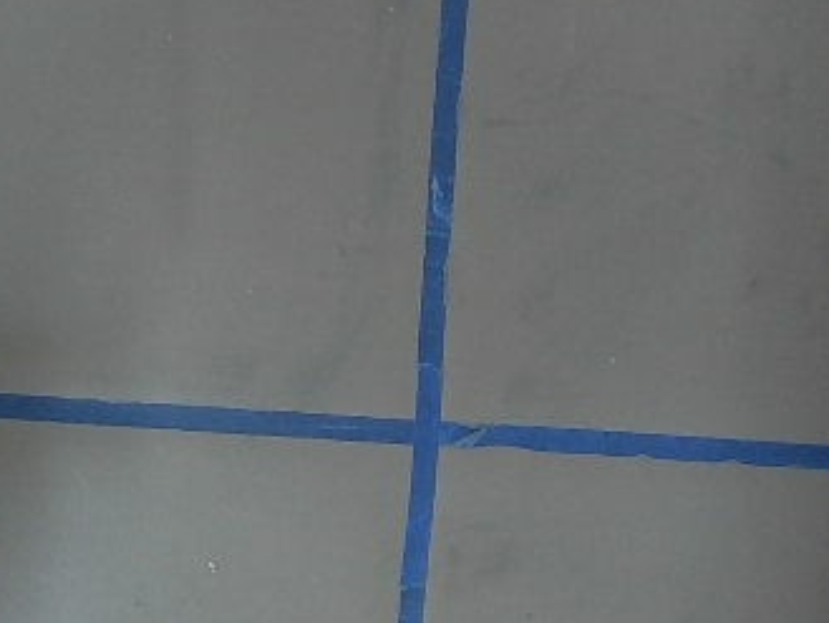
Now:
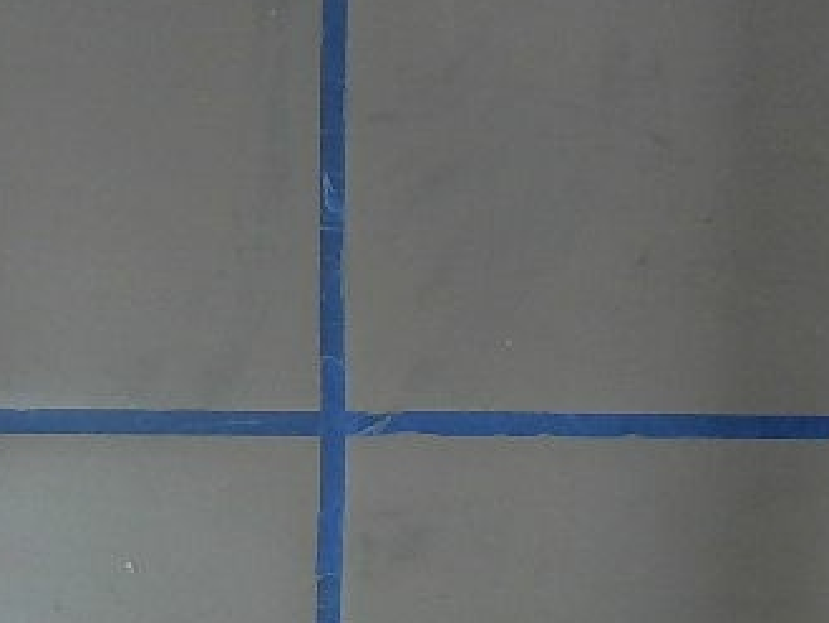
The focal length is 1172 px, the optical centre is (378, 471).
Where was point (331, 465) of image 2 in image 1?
[422, 475]
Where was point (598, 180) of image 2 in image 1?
[713, 198]
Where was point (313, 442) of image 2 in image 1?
[406, 451]
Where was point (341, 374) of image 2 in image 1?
[439, 383]
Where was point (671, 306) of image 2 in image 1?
[780, 331]
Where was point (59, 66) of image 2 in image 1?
[171, 55]
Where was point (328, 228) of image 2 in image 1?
[435, 233]
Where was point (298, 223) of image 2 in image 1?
[404, 226]
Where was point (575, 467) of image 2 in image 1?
[671, 491]
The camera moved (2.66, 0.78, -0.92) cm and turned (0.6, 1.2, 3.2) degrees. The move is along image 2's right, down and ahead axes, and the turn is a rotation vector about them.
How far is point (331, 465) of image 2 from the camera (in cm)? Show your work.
Match in image 1: (422, 475)
Lens distortion: small
With the camera's turn undone = (422, 475) rotated by (-0.6, -1.2, -3.2) degrees = (398, 485)
Shift in x = 398 - 331 = 67 px
Pixels from centre = 398 - 378 = 20 px
Depth = (focal length * move right - pixels from centre * move ahead) / shift = (1172 * 2.66 - 20 * (-0.92)) / 67 = (3117.52 - (-18.4)) / 67 = 3135.92 / 67 = 46.8 cm
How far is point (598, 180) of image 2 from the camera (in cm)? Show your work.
Match in image 1: (713, 198)
Lens distortion: small
With the camera's turn undone = (713, 198) rotated by (-0.6, -1.2, -3.2) degrees = (671, 195)
Shift in x = 671 - 598 = 73 px
Pixels from centre = 671 - 378 = 293 px
Depth = (focal length * move right - pixels from centre * move ahead) / shift = (1172 * 2.66 - 293 * (-0.92)) / 73 = (3117.52 - (-269.56)) / 73 = 3387.08 / 73 = 46.4 cm
